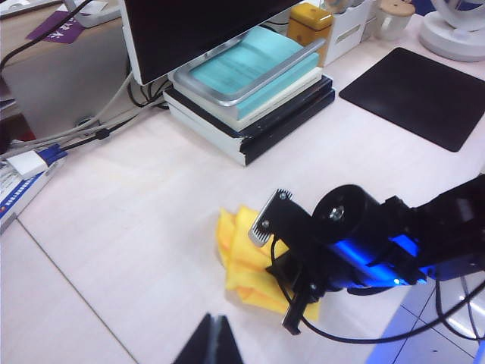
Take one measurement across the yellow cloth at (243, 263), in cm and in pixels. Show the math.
Real size ~ 6.4 cm
Endpoints: (226, 269), (270, 256)
Size in the image = sqrt((270 - 226)**2 + (269 - 256)**2) = 46 px
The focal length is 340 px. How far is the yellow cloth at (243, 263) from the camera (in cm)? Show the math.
Depth = focal length * real size / size in the image = 340 * 6.4 / 46 = 47.3 cm
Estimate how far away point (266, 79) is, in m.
0.629
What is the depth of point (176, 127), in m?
0.687
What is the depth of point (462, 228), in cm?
27.8
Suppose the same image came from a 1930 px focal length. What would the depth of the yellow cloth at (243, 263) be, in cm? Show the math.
Depth = focal length * real size / size in the image = 1930 * 6.4 / 46 = 268.5 cm
